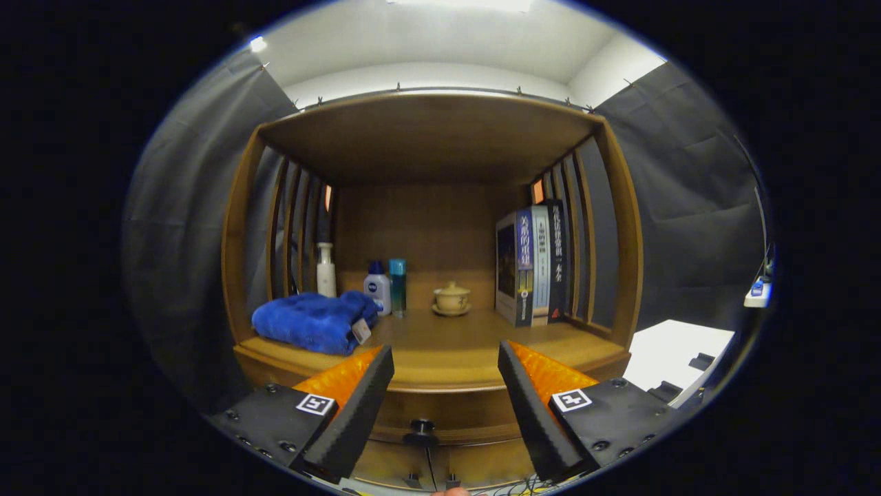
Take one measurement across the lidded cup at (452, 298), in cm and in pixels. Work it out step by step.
True size ≈ 7.7 cm
Edges: (433, 298), (469, 298)
Apparent size = 469 - 433 = 36 px
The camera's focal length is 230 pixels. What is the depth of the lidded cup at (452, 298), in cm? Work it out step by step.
Distance from the camera = focal length * true size / apparent size = 230 * 7.7 / 36 = 49.2 cm
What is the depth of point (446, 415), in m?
0.20
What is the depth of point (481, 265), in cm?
57.7
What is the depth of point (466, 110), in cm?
25.7
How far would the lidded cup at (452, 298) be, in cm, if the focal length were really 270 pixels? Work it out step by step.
Distance from the camera = focal length * true size / apparent size = 270 * 7.7 / 36 = 57.8 cm
